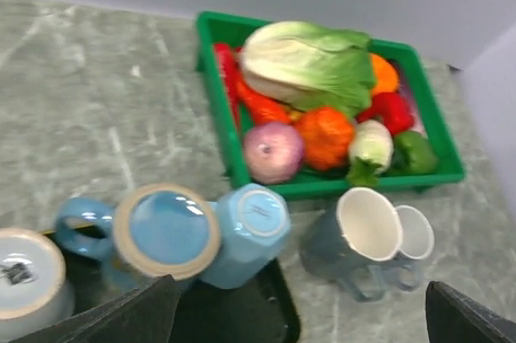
Would a hand coming straight in from the right edge of the frame pass the purple onion's horizontal position before reaching the blue cup near (166, 231)'s? Answer: Yes.
If the blue cup near (166, 231) and the pale green cabbage were towed in a line straight toward the camera, would the blue cup near (166, 231) be in front? Answer: Yes.
If a scanner moves across this frame right to left, which of the light blue tumbler or the grey-white cup near (8, 286) gets scanned earlier? Answer: The light blue tumbler.
Held up as a printed transparency and seen from its reverse side, which side of the grey-white cup near (8, 286) would the purple onion be on, left or right? Answer: Left.
Shove the blue cup near (166, 231) toward the light blue tumbler: does it go left or right in this picture? Answer: Right.
